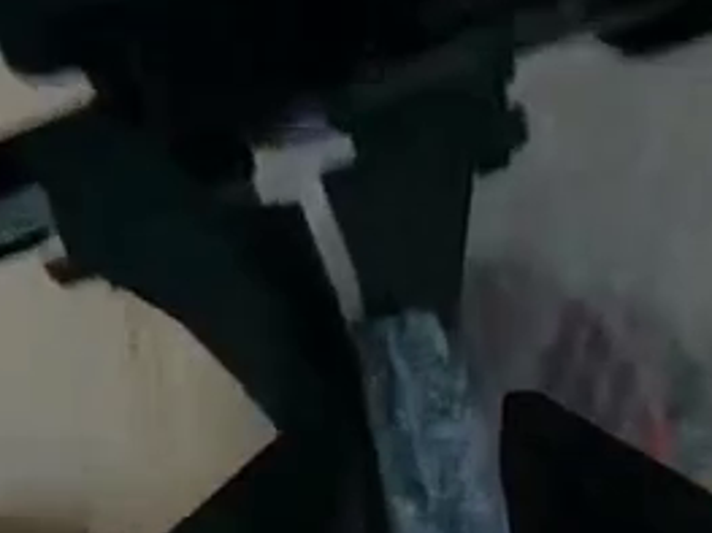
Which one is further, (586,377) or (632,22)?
(586,377)

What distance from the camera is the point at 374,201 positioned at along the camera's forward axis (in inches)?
5.31

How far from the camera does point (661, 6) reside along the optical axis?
12.7 cm

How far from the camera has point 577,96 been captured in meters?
0.32

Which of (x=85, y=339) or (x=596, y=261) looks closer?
(x=596, y=261)

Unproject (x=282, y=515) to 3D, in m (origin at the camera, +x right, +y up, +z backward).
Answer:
(-0.006, -0.020, -0.071)

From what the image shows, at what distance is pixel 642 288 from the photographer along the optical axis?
285 mm

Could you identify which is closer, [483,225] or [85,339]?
[483,225]

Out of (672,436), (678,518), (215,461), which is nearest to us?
(678,518)

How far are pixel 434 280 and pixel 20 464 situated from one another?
0.30 meters

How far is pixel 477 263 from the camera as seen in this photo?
1.028ft

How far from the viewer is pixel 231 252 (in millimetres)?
137

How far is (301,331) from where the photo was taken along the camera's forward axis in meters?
0.14

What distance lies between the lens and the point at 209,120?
13.4 cm

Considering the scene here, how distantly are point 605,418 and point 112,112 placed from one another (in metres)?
0.20

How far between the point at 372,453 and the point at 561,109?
20.6cm

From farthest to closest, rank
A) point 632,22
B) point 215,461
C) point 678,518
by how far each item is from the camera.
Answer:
point 215,461
point 632,22
point 678,518

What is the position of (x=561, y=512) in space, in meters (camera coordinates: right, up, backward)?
(0.020, -0.024, -0.084)

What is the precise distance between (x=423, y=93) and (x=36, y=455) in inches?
12.10

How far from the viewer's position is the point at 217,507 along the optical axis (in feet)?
0.24

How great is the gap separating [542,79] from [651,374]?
11.6 centimetres

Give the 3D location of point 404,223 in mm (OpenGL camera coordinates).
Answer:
(8, 7, -137)

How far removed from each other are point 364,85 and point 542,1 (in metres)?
0.03
